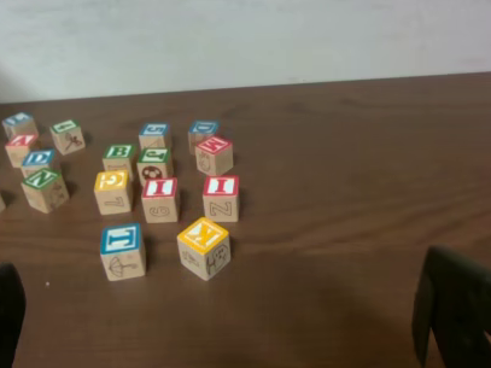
Operator: Are my finger tips less than 35 cm off from the yellow block seen at x=204, y=234?
Robot: Yes.
